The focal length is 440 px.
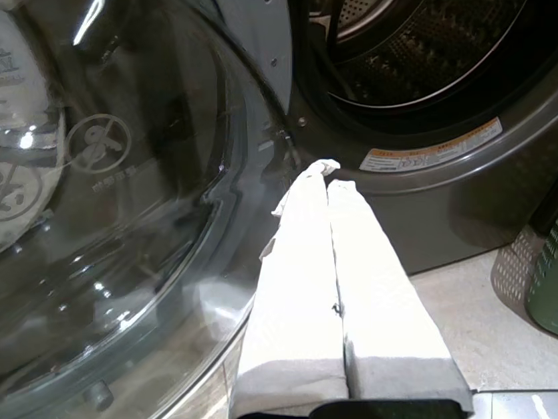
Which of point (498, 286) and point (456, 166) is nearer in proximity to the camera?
point (456, 166)

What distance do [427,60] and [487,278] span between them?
485mm

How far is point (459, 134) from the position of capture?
2.218 ft

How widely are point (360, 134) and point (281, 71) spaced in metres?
0.24

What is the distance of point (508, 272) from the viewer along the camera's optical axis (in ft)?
3.01

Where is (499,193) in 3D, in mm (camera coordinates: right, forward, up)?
(405, 777, 29)

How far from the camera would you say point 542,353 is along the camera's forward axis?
802 millimetres

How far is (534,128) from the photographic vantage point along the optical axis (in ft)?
2.21

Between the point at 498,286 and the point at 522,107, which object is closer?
the point at 522,107

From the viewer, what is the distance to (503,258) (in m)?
0.94

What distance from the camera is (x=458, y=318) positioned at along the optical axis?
854 mm

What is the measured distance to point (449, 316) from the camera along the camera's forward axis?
857 mm

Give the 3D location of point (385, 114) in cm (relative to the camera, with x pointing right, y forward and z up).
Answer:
(17.2, 68.9, 15.2)

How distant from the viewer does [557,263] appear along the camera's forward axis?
719 mm

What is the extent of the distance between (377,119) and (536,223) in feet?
1.71

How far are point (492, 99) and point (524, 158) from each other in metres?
0.13

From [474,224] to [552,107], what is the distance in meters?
0.26

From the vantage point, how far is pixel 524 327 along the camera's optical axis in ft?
2.75

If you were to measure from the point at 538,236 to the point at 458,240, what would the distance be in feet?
0.76

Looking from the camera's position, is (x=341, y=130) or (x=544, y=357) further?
(x=544, y=357)

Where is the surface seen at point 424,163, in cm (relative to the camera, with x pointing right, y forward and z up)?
(23.3, 68.4, 7.3)
